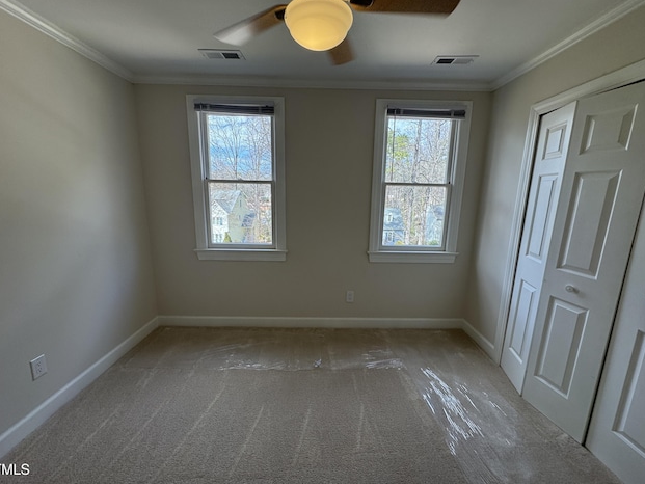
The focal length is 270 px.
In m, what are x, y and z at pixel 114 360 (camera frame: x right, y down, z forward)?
(-1.73, 0.99, 2.28)

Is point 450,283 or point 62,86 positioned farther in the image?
point 450,283

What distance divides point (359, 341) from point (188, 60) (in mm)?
2817

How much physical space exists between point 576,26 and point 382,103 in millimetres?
1311

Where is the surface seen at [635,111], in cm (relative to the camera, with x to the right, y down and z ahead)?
(157, -65, 135)

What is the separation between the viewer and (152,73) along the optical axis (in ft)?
7.76

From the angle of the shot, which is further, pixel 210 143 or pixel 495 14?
pixel 210 143

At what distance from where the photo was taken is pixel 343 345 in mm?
2586

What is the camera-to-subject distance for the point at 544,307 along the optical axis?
181 cm

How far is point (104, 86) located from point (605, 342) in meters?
3.75

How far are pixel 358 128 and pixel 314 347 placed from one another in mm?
2096

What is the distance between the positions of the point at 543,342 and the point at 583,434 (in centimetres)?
51

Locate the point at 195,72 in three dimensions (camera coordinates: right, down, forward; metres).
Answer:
(-1.08, -1.45, 2.33)

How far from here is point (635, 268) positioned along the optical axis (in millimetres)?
1344

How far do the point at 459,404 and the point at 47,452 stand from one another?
8.20 ft

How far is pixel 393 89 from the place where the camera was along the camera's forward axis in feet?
8.19

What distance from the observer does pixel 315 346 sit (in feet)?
8.40

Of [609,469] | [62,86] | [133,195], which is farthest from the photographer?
[133,195]

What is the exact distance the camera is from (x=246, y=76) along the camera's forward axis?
2392 mm

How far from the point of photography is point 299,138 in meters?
2.55

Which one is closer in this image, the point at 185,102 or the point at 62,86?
the point at 62,86

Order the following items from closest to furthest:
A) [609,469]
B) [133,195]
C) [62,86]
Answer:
[609,469], [62,86], [133,195]

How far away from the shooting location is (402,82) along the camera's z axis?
246 cm
